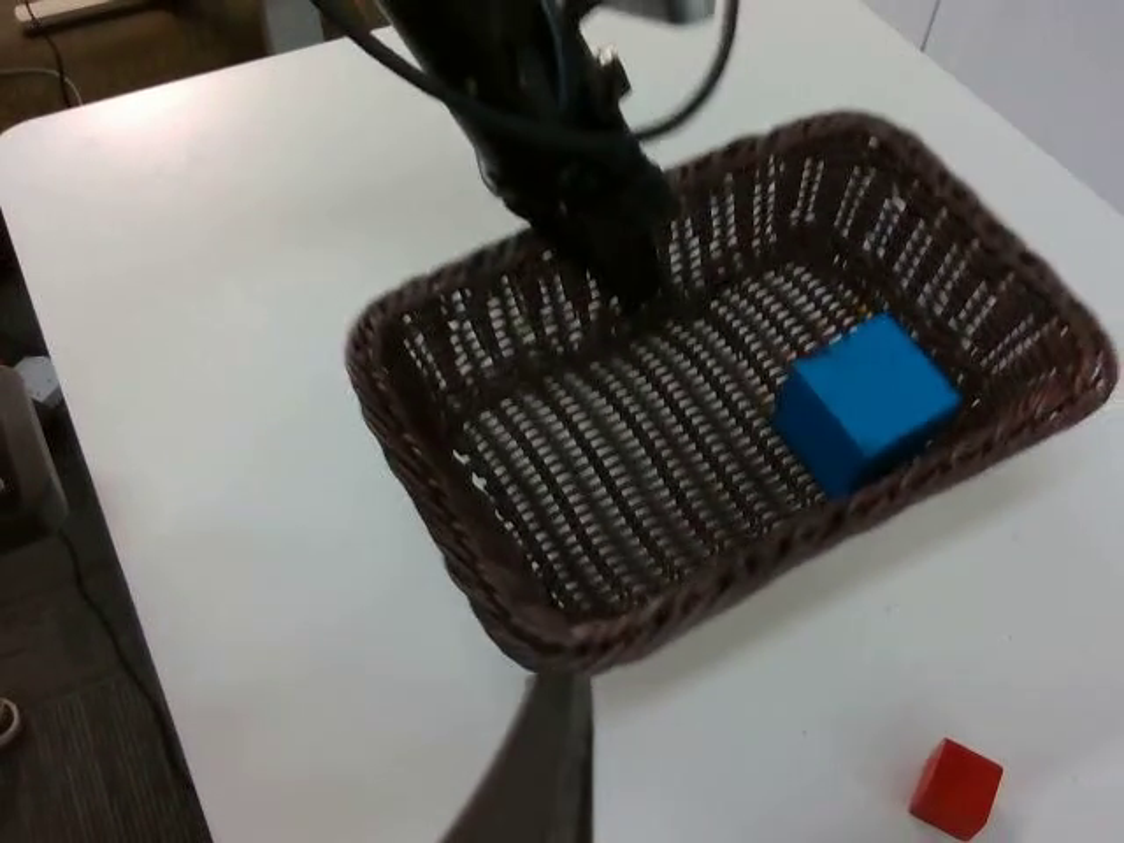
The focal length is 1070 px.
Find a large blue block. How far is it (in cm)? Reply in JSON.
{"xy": [864, 420], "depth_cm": 53.3}
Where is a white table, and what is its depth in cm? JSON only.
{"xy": [213, 283], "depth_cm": 68.4}
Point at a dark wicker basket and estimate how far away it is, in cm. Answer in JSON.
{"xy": [580, 529], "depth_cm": 56.7}
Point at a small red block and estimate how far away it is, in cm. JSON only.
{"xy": [958, 784], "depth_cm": 47.8}
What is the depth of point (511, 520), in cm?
57.1
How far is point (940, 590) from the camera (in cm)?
56.9
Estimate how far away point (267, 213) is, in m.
0.725
